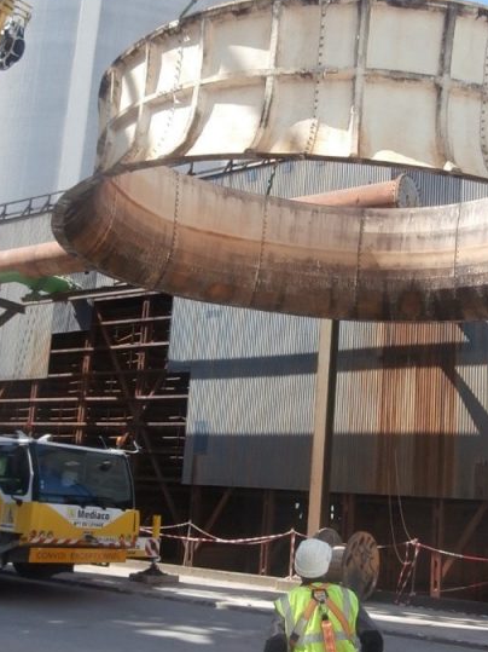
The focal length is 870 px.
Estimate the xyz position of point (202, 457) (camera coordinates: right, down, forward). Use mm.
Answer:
(-1096, 3473, 22662)

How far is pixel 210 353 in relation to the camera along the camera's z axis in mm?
23156

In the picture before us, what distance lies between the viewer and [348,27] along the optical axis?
932cm

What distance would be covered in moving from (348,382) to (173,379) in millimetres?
7245

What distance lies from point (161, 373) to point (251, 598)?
9868 millimetres

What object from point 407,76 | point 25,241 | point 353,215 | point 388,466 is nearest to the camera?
point 407,76

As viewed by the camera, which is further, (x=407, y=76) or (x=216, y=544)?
(x=216, y=544)

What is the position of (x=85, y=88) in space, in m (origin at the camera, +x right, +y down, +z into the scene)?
(-8.98, -13.36, 49.78)

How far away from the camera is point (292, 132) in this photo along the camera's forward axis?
934 centimetres

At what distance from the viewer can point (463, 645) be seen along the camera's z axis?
42.6 feet

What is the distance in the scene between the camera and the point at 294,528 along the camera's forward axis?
23.8m

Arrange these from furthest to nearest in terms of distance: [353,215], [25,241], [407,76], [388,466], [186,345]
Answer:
1. [25,241]
2. [186,345]
3. [388,466]
4. [353,215]
5. [407,76]

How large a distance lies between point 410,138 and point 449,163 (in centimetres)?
50

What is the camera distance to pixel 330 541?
5.75 meters

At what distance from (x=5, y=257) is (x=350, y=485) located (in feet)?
34.7

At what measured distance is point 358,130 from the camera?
9.20 metres

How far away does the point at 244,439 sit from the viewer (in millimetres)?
21915

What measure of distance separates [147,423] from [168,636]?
553 inches

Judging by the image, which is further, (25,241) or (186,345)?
(25,241)

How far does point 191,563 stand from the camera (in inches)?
917

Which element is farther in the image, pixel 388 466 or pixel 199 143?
pixel 388 466

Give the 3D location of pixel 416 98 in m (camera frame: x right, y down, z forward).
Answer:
(1.81, -2.38, 9.21)

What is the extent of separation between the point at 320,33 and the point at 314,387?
40.5 feet
